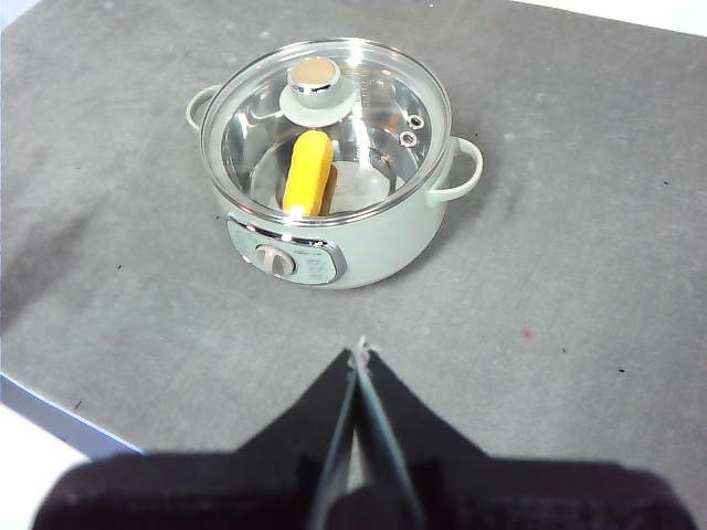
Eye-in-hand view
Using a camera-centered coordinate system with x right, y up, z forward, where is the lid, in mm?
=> [-115, 144, 535]
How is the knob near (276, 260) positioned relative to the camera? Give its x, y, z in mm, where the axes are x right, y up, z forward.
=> [-78, 3, 454]
